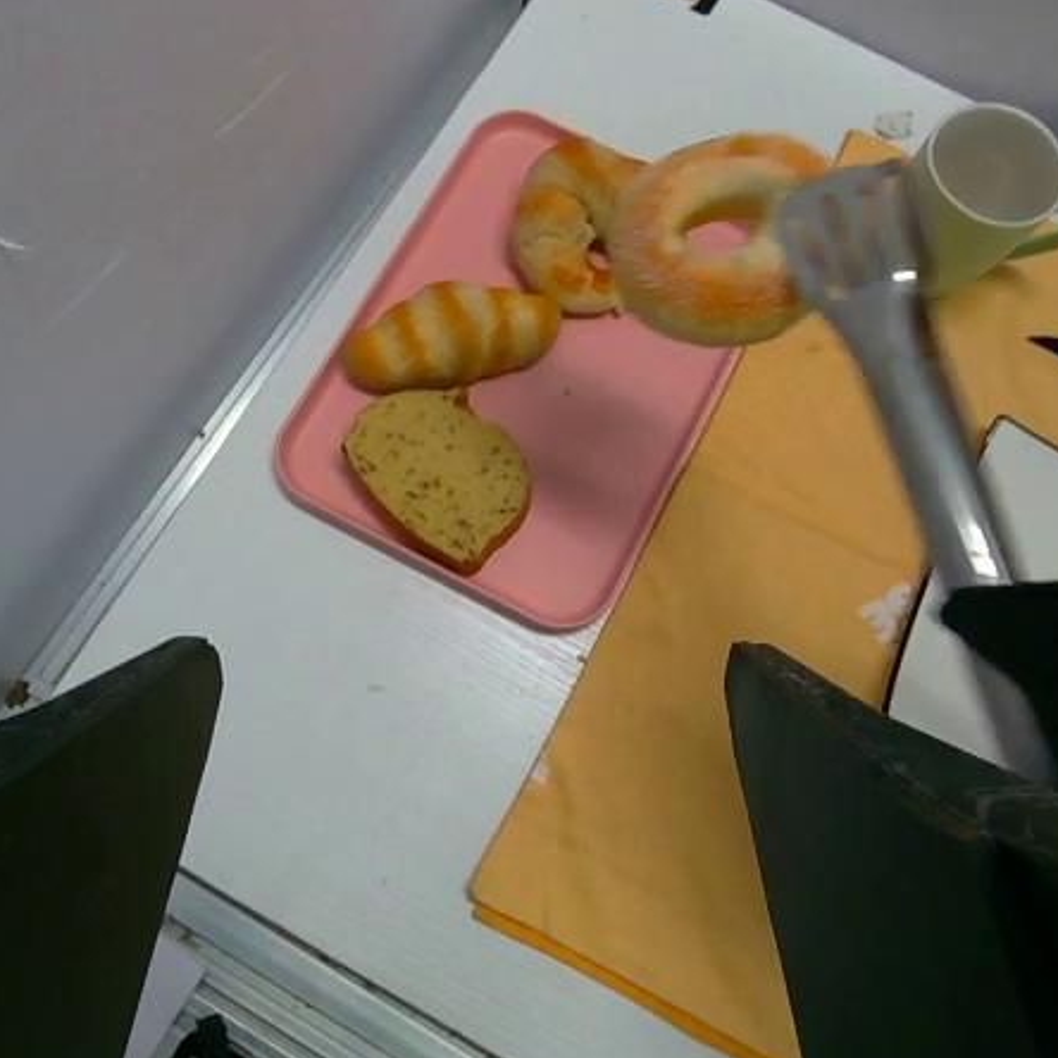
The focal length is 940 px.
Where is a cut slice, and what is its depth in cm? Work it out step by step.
Location: (437, 473)
Edges: (372, 402), (507, 537)
Size in the image = √((507 − 372)² + (537 − 402)²) = 191 px
Physical size ≈ 11.2 cm
Depth = focal length × physical size ÷ size in the image = 940 × 11.2 ÷ 191 = 55.1 cm
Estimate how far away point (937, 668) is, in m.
0.533
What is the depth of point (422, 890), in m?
0.504
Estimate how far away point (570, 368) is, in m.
0.585
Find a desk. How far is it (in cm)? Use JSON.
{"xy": [353, 692], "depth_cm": 53.0}
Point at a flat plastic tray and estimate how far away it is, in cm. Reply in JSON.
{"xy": [627, 453], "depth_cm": 57.3}
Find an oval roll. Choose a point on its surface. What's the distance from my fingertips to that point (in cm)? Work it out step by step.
Where the fingertips would meet: pixel (467, 662), depth ≈ 14.9 cm
Oval roll: pixel (453, 334), depth ≈ 54.9 cm
Ahead = object depth − fingertip depth = 54.9 − 14.9 = 40.0 cm
Right of the fingertips ≈ -2.3 cm
Down from the fingertips ≈ -14.7 cm
Distance = √(ahead² + right² + down²) = √(40.0² + (-2.3)² + (-14.7)²) = 42.7 cm
